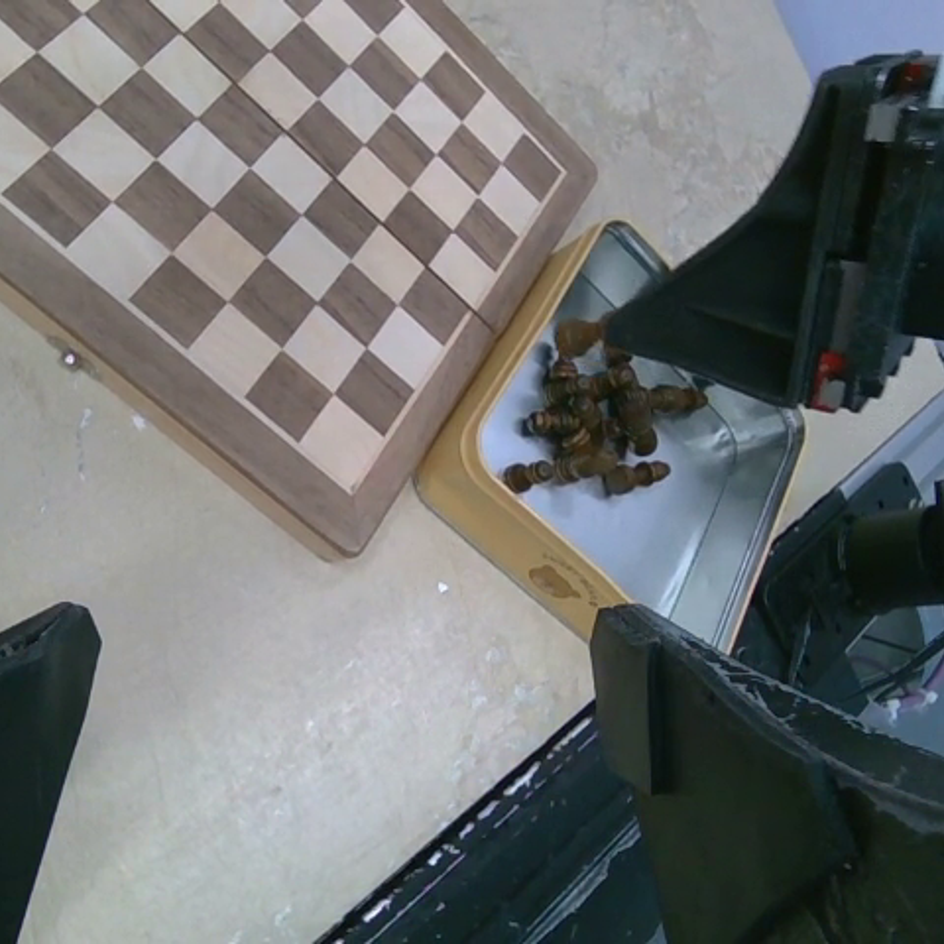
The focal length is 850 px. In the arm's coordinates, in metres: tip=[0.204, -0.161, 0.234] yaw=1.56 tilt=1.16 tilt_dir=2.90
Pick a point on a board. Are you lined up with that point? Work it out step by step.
Board: pixel (260, 185)
Going straight down, the gripper lands at: (115, 673)
Error right in the image: about 0.039 m
Error up in the image: about 0.215 m
Image right, in the arm's axes = (cos(yaw), sin(yaw)) = (cos(1.56), sin(1.56)) = (0.011, 1.000)
Image up, in the arm's axes = (-sin(yaw), cos(yaw)) = (-1.000, 0.011)
Move = error right * image right + error up * image up = 0.039 * (0.011, 1.000) + 0.215 * (-1.000, 0.011) = (-0.215, 0.041) m
Target = tip + move = (0.204, -0.161) + (-0.215, 0.041) = (-0.011, -0.120) m
Distance to move = sqrt((-0.215)^2 + 0.041^2) = 0.219 m
Lined up (within 0.02 m)? 0.219 >= 0.02, so no
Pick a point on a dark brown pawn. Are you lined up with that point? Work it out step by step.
Dark brown pawn: pixel (632, 476)
Going straight down, the gripper lands at: (115, 673)
Error right in the image: about 0.269 m
Error up in the image: about 0.113 m
Image right, in the arm's axes = (cos(yaw), sin(yaw)) = (cos(1.56), sin(1.56)) = (0.011, 1.000)
Image up, in the arm's axes = (-sin(yaw), cos(yaw)) = (-1.000, 0.011)
Move = error right * image right + error up * image up = 0.269 * (0.011, 1.000) + 0.113 * (-1.000, 0.011) = (-0.110, 0.270) m
Target = tip + move = (0.204, -0.161) + (-0.110, 0.270) = (0.094, 0.109) m
Distance to move = sqrt((-0.110)^2 + 0.270^2) = 0.292 m
Lined up (within 0.02 m)? 0.292 >= 0.02, so no
